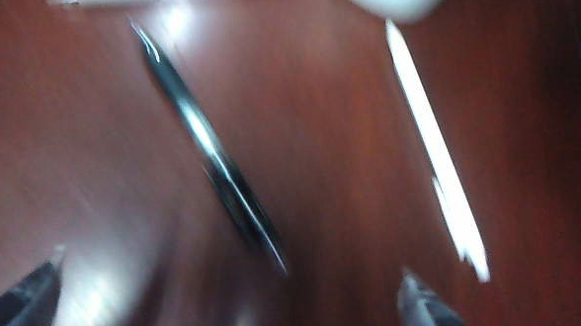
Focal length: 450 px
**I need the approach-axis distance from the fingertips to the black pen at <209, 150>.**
Looks like 0.13 meters.

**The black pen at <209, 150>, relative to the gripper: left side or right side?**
Left, as far as I can tell.

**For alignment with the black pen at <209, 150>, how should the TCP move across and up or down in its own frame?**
Go 0.02 meters left and 0.05 meters down.

